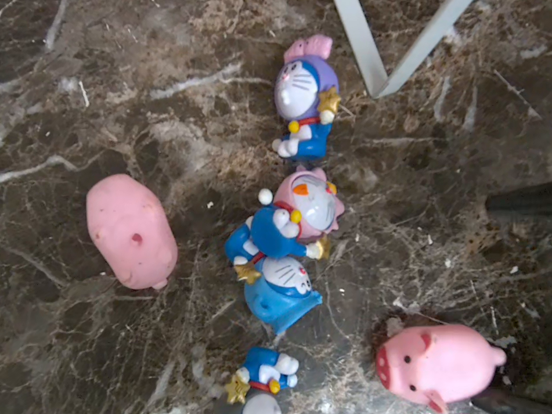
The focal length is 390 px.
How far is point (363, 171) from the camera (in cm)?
19.6
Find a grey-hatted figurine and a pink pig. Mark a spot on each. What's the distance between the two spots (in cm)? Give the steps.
Grey-hatted figurine: at (247, 413), depth ≈ 15.4 cm
Pink pig: at (127, 222), depth ≈ 15.8 cm
Difference in the image plane ≈ 8.6 cm
Depth difference = 15.8 - 15.4 = 0.4 cm
Total distance = √(difference in the image plane² + depth difference²) = √(8.6² + 0.4²) = 8.6 cm
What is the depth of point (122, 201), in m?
0.157
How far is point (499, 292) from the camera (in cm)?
19.4
